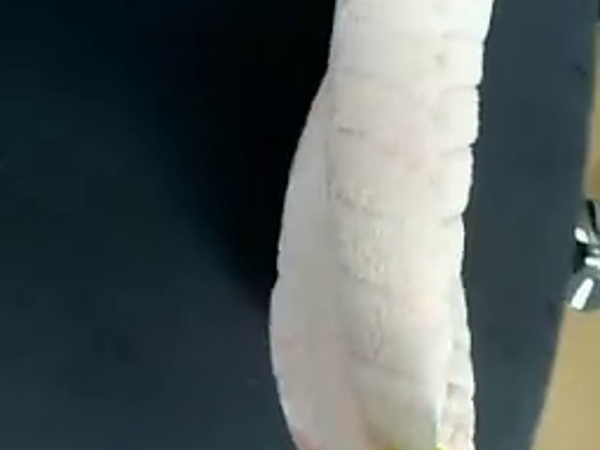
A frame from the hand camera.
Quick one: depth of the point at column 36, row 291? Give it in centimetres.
It's roughly 35 cm from the lens.
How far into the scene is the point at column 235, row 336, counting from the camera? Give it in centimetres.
The point at column 235, row 336 sits about 38 cm away.
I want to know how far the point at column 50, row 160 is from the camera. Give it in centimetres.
Somewhere near 36 cm.
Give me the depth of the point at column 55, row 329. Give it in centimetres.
Around 35 cm.
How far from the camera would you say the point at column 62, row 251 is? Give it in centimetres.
It's about 36 cm away.
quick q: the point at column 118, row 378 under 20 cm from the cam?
No
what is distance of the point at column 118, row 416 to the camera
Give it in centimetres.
Maybe 36 cm.
